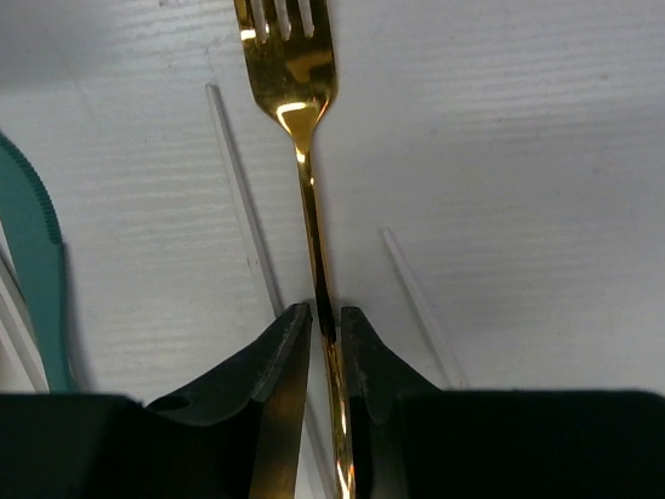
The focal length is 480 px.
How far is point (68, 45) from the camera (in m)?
0.124
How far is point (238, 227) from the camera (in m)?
0.140
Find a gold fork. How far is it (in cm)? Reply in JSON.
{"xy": [291, 68], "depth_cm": 12.4}
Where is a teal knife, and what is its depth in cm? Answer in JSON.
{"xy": [24, 205], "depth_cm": 13.6}
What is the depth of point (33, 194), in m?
0.135
